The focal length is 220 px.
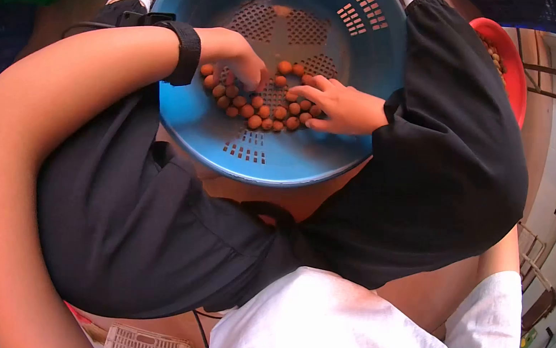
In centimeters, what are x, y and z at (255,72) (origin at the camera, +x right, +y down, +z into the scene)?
(-2.9, -13.2, 26.5)

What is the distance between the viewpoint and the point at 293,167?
0.321 meters

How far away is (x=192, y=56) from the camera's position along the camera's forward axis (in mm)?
150

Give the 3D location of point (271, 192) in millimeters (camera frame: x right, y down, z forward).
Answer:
(-13, 38, 463)

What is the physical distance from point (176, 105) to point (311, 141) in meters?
0.221

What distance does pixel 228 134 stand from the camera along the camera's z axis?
341mm

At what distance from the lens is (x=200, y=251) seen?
0.153 meters

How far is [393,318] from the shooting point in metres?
0.183

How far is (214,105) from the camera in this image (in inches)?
13.78

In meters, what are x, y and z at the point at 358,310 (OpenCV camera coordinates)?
(0.089, 0.150, 0.197)

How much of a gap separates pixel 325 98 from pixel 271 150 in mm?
124

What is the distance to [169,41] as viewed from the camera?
13.0cm

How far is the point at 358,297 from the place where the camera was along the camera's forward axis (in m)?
0.222

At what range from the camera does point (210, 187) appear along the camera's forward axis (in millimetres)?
430

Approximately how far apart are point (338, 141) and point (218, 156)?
0.188 m
